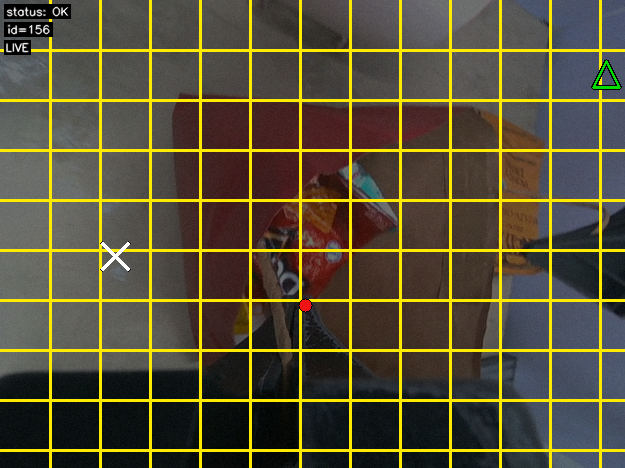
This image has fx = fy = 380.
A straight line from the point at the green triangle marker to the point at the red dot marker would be 0.909m long.
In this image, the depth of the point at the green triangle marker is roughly 0.741m.
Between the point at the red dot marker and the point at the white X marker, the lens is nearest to the point at the red dot marker.
